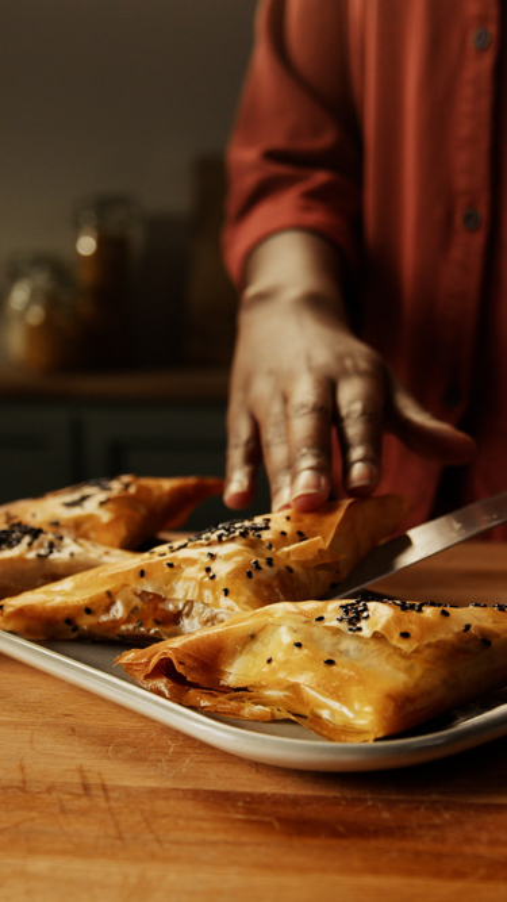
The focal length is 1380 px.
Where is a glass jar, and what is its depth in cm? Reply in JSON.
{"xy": [107, 275], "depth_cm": 168.2}
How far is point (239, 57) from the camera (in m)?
1.789
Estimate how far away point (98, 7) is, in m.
1.812
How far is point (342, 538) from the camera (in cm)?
72.0
